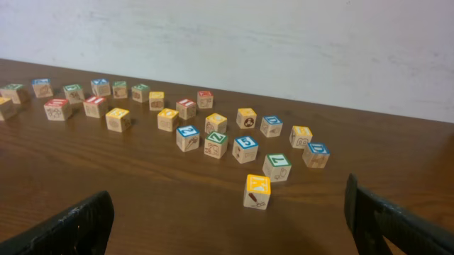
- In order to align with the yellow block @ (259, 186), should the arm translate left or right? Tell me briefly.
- The answer is right.
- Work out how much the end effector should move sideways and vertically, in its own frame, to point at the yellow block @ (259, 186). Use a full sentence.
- Move the gripper 4 cm to the right and 12 cm down.
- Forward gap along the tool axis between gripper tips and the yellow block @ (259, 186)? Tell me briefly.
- Approximately 16 cm.
